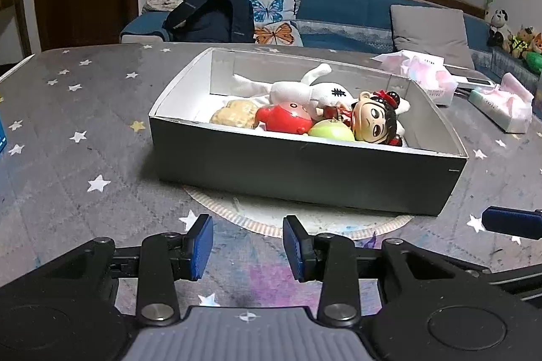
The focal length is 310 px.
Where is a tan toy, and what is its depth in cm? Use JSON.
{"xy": [238, 114], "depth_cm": 31.8}
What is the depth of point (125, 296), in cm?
19.0
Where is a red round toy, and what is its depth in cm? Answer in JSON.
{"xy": [283, 117], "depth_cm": 31.1}
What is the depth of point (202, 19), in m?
1.298
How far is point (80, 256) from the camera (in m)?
0.081
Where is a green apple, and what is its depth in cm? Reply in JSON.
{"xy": [329, 129], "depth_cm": 28.7}
